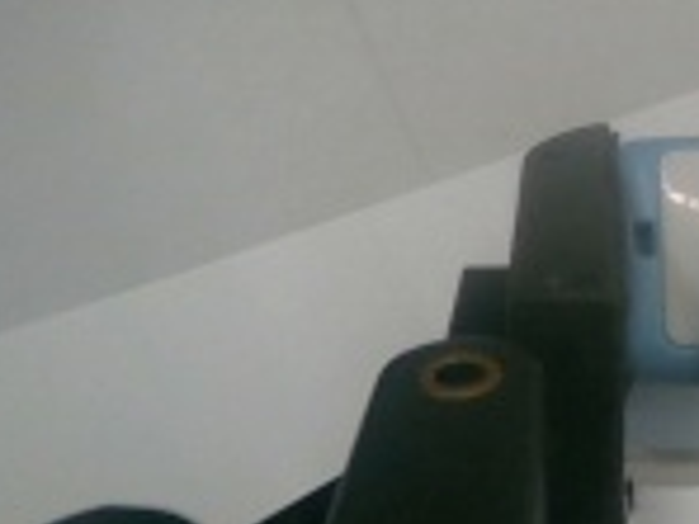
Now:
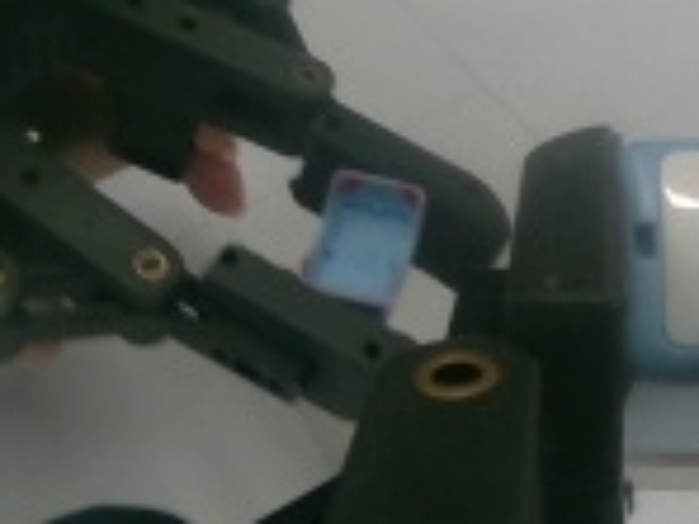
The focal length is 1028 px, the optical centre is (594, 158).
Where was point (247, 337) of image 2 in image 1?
moved
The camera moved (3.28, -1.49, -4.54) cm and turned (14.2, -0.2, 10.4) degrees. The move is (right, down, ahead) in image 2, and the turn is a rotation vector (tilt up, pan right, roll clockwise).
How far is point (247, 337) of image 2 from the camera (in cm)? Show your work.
Same point in image 1: it moved, so can't triangulate
Depth by eye ≈ 15.7 cm
